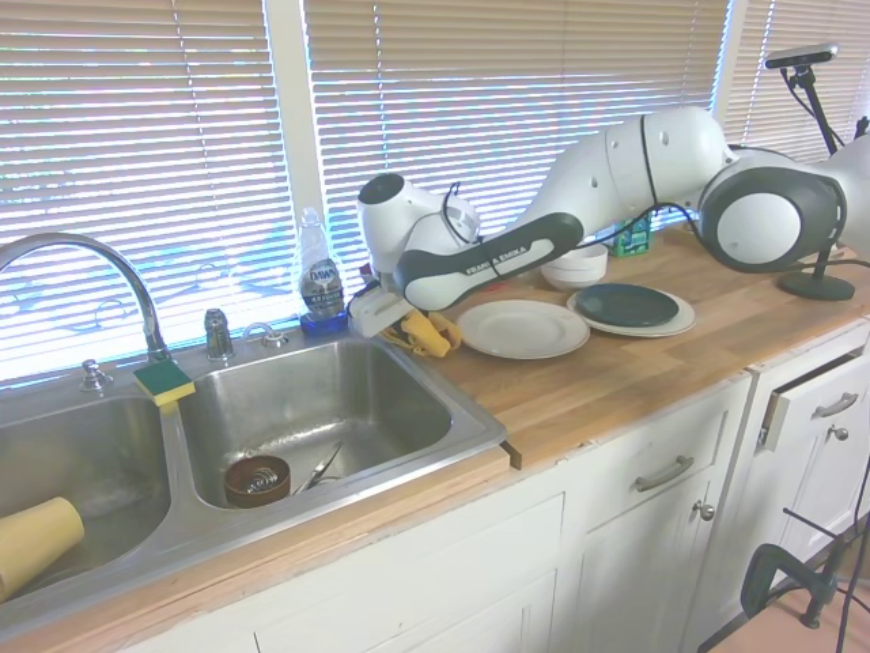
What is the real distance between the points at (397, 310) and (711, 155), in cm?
52.3
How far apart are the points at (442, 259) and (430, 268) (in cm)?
2.0
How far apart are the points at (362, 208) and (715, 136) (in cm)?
44.1
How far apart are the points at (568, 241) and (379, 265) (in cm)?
30.6
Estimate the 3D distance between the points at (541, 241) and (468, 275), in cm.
10.3
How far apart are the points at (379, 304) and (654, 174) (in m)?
0.459
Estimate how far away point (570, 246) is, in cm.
64.4
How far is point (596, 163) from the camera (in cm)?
60.9
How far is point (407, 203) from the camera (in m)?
0.744
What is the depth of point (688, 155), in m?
0.560
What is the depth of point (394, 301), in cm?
90.1
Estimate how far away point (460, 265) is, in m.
0.679
